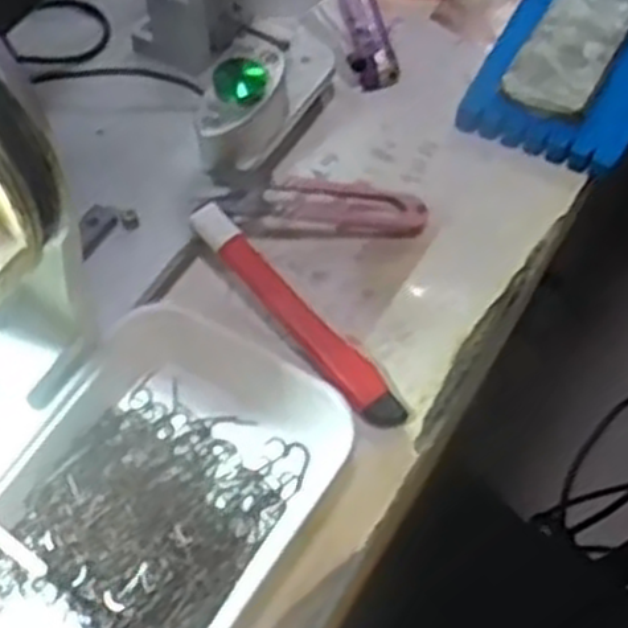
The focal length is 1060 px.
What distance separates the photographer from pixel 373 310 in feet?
1.481

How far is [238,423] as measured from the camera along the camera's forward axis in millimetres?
418

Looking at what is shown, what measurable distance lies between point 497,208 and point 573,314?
104.9 cm

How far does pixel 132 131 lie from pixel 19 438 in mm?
164

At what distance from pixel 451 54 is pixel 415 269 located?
0.126m

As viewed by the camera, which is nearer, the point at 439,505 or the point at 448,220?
the point at 448,220

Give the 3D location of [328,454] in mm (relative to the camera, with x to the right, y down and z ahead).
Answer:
(5, 54, 404)

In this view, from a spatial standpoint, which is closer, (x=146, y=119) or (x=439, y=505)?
(x=146, y=119)

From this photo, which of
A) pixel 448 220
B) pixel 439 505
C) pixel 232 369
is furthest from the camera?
pixel 439 505

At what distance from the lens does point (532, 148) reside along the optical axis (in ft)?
1.615

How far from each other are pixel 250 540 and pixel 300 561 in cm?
2.0

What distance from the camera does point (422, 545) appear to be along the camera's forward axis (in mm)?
682

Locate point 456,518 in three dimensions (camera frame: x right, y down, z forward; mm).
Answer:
(90, 131, 672)

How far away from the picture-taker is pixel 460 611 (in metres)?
0.676

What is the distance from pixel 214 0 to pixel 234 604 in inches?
10.63

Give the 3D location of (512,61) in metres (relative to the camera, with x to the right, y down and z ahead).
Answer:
(0.091, -0.116, 0.500)

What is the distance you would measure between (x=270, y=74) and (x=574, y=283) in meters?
1.069

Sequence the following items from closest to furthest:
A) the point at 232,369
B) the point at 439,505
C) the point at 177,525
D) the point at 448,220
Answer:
the point at 177,525 → the point at 232,369 → the point at 448,220 → the point at 439,505

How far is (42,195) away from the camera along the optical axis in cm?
30.2

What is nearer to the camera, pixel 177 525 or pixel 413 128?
pixel 177 525

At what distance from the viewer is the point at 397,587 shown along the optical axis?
27.11 inches

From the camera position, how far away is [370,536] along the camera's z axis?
1.293ft

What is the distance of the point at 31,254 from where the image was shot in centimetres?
30.6
